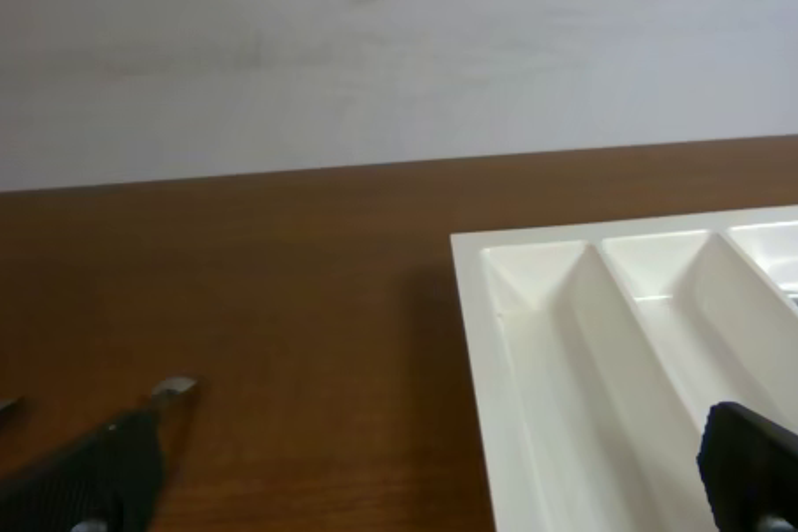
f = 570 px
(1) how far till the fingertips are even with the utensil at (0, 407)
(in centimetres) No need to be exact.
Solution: Something like 18 centimetres.
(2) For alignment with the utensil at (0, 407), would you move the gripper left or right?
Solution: Left, judging by the image.
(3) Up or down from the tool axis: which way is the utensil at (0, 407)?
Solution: Shift down.
